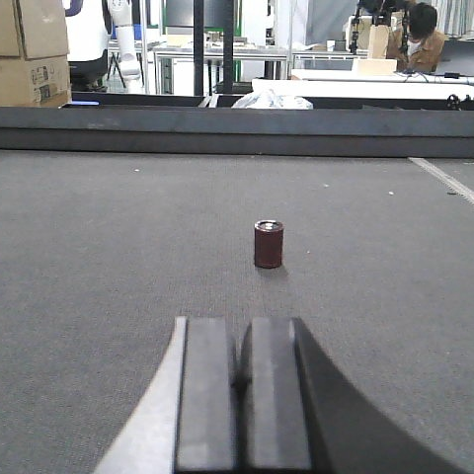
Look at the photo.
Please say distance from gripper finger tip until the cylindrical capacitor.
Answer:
roughly 0.359 meters
